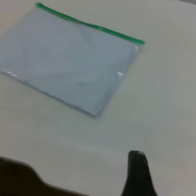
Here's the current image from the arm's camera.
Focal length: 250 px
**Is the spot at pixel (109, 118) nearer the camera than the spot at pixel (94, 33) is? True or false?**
True.

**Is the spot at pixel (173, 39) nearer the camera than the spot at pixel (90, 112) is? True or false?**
False.

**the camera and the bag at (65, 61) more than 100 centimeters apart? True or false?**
False.

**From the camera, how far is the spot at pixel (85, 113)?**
51.7 centimeters.

